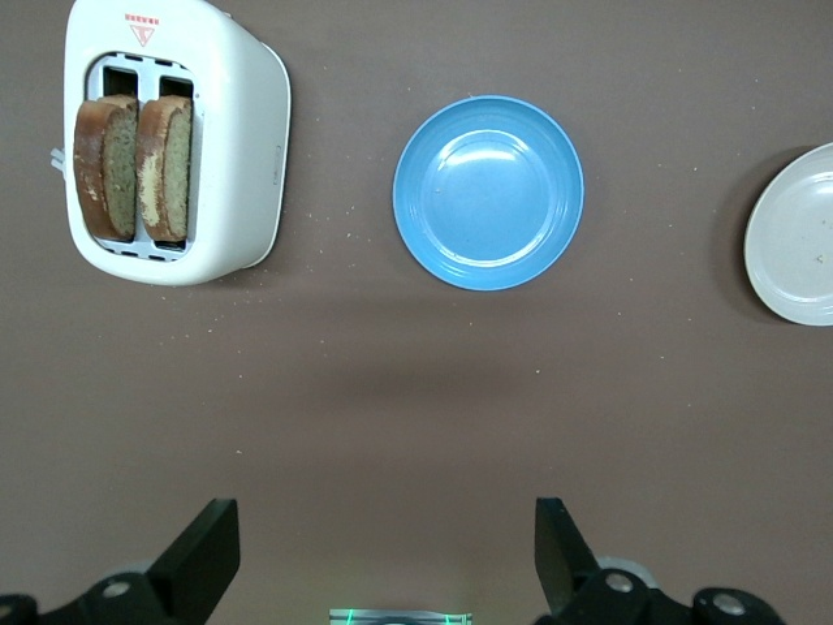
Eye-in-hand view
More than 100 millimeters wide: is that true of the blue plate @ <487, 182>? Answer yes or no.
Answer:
Yes.
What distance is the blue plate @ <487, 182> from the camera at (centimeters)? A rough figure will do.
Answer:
Approximately 54 centimeters.
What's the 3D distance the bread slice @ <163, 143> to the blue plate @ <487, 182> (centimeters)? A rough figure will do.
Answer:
Approximately 32 centimeters.
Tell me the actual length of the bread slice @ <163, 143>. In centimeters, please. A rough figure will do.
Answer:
Approximately 10 centimeters.
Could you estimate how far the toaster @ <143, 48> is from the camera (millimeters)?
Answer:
Approximately 365 millimeters.
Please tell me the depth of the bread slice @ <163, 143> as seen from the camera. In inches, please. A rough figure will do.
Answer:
Approximately 13 inches.
